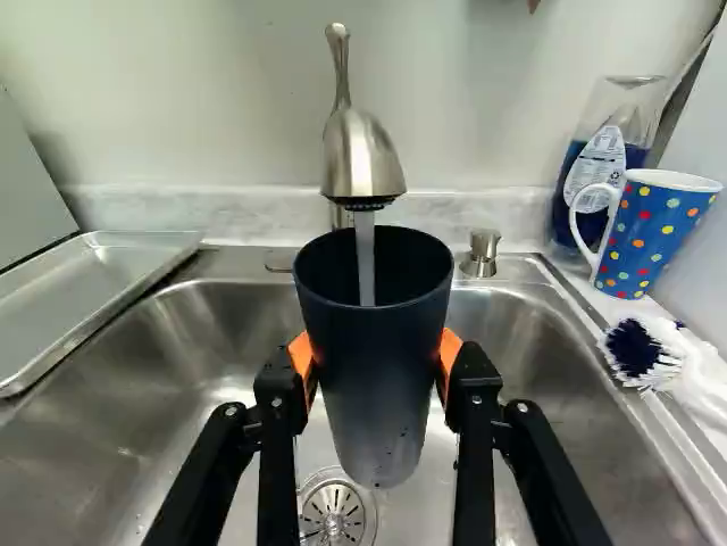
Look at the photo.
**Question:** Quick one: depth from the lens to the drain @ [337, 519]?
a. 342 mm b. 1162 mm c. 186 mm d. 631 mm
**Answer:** a

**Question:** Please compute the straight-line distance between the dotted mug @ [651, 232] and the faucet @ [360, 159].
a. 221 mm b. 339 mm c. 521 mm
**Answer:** b

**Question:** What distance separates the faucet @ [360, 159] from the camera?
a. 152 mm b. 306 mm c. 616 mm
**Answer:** a

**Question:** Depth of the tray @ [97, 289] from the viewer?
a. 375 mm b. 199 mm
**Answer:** a

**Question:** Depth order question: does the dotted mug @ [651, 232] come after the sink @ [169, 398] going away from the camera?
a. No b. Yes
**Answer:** a

